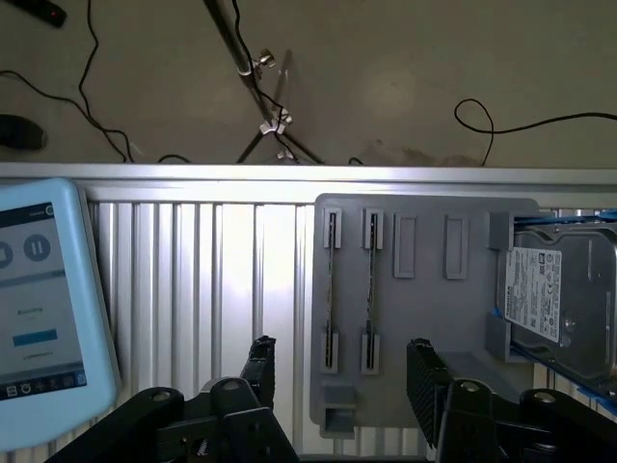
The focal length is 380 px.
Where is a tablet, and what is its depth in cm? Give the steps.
Pixel: (43, 309)
Edges: (59, 178), (59, 435)
Size in pixels = 435 - 178 = 257 px
Actual size ≈ 22.3 cm
Depth = focal length × actual size / size in pixels = 380 × 22.3 / 257 = 33.0 cm
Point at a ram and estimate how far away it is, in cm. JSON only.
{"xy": [331, 290], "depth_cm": 34.1}
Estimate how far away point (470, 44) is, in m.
1.210
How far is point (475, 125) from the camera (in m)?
1.207
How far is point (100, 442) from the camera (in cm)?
7.1
